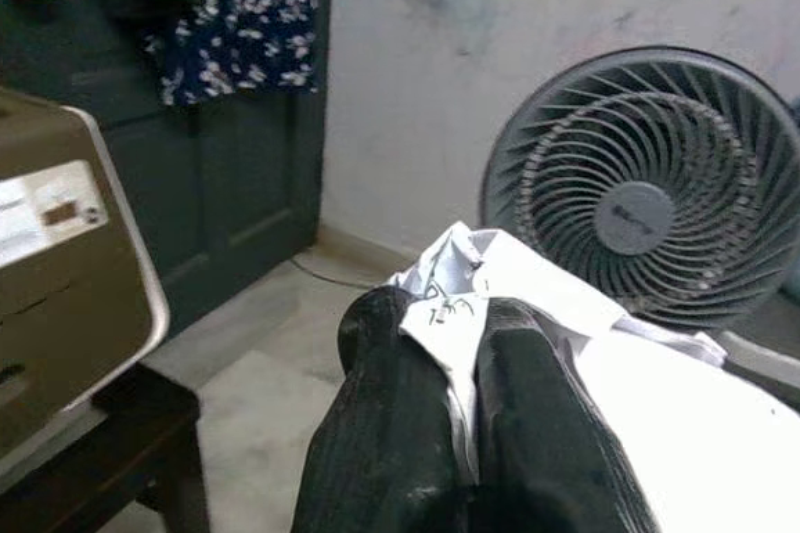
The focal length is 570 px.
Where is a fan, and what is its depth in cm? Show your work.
Location: (655, 168)
Edges: (532, 96), (797, 257)
Span in pixels = √((797 - 532)² + (257 - 96)²) = 310 px
Actual span ≈ 24.5 cm
Distance = focal length × actual span / span in pixels = 570 × 24.5 / 310 = 45.0 cm
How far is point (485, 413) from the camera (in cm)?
6.6
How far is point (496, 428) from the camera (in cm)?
6.3
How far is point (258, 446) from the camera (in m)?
1.033
